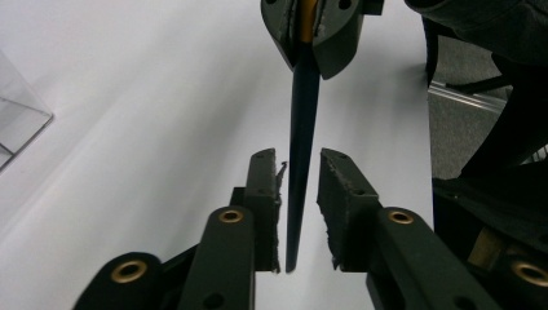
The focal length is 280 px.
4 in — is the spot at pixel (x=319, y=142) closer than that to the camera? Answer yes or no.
no
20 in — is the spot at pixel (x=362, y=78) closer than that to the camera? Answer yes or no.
yes
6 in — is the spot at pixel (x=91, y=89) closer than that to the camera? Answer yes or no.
no
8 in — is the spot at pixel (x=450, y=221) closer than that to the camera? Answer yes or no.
no
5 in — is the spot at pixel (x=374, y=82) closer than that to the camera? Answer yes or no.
no
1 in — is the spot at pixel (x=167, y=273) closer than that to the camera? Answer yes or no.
no
